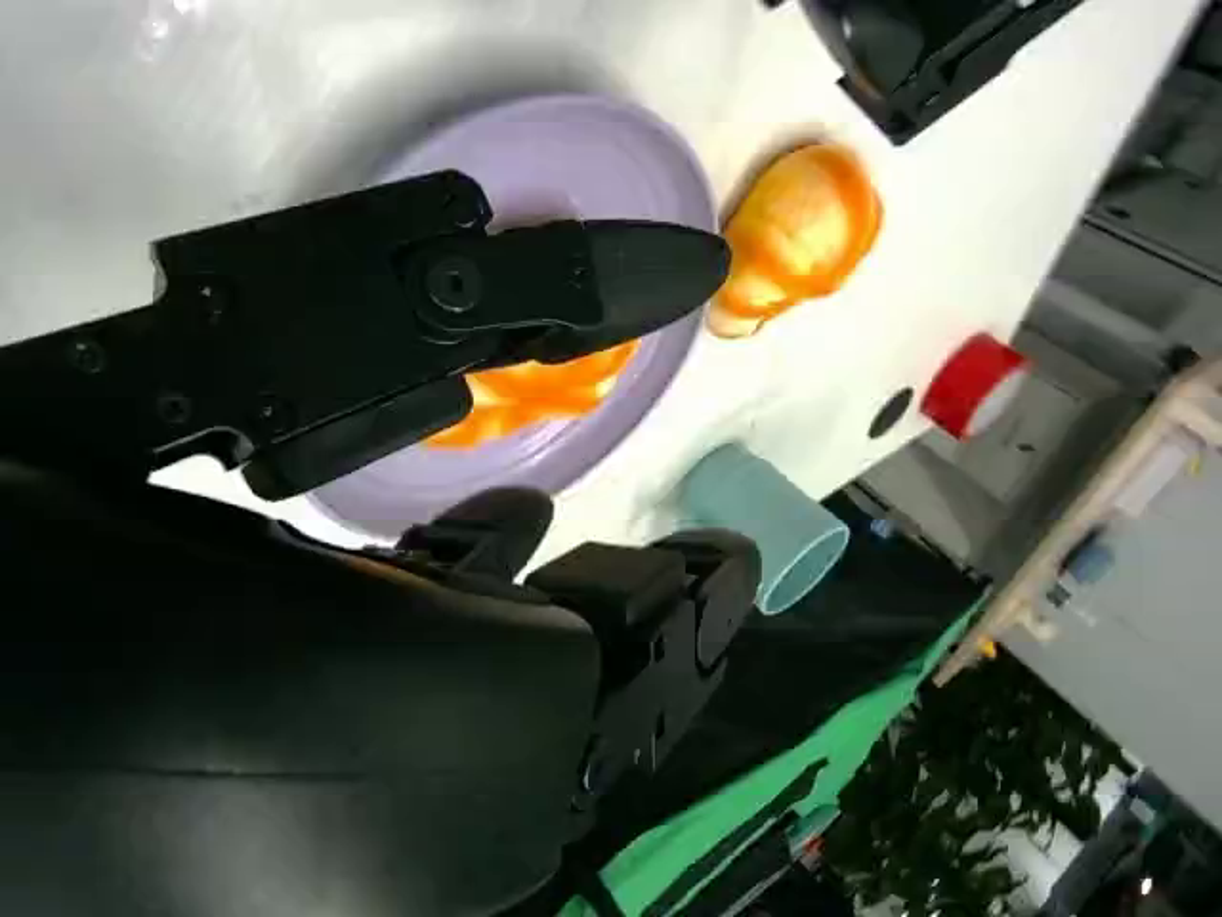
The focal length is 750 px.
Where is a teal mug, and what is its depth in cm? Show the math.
Pixel: (764, 526)
Edge pixels: (697, 463), (818, 583)
Size in pixels = sqrt((818 - 697)**2 + (583 - 463)**2) = 170 px
Actual size ~ 11.5 cm
Depth = focal length * actual size / size in pixels = 750 * 11.5 / 170 = 50.7 cm
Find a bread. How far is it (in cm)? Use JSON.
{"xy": [539, 388], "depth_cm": 30.1}
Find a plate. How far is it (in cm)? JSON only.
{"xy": [575, 161], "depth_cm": 26.7}
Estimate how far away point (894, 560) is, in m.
1.07
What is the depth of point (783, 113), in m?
0.33
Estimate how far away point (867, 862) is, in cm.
363.6
